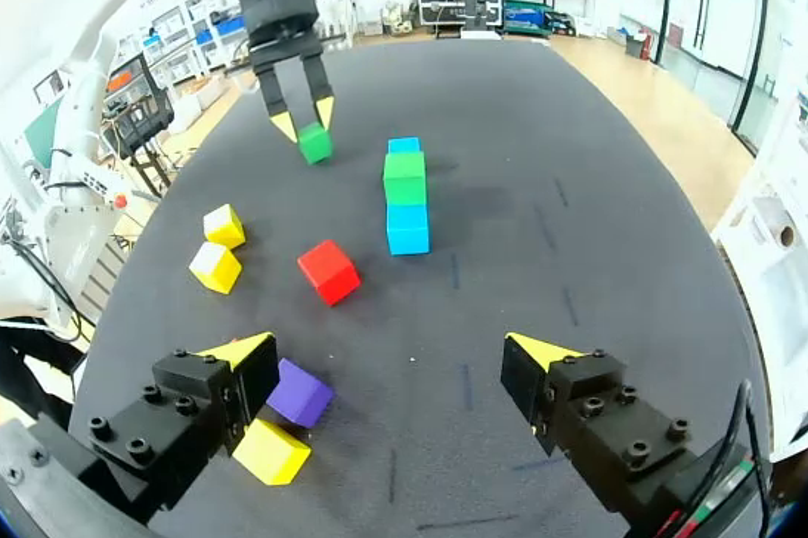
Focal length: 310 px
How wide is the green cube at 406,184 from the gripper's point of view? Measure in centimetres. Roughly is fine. 3 centimetres
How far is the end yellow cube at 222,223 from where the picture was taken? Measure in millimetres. 251 millimetres
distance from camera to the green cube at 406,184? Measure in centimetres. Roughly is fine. 22 centimetres
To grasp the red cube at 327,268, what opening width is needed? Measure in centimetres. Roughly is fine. 3 centimetres
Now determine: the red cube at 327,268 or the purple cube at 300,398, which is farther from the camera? the red cube
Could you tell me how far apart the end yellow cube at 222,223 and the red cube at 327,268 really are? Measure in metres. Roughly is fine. 0.12 metres
